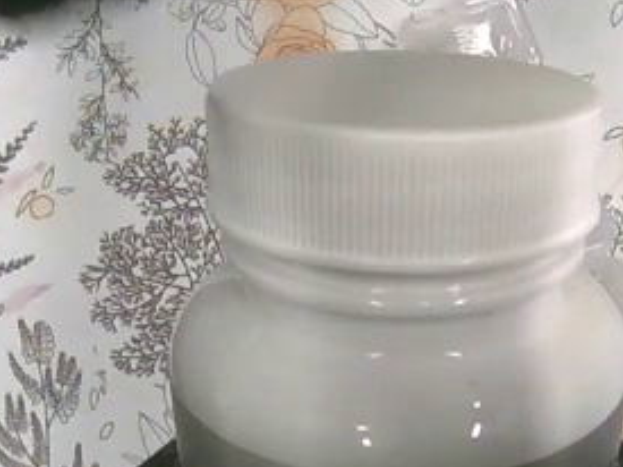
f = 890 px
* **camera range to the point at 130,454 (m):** 0.259
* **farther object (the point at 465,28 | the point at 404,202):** point at 465,28
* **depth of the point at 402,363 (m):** 0.077
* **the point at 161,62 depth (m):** 0.294
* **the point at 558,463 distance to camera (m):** 0.080
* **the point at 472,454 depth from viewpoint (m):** 0.076
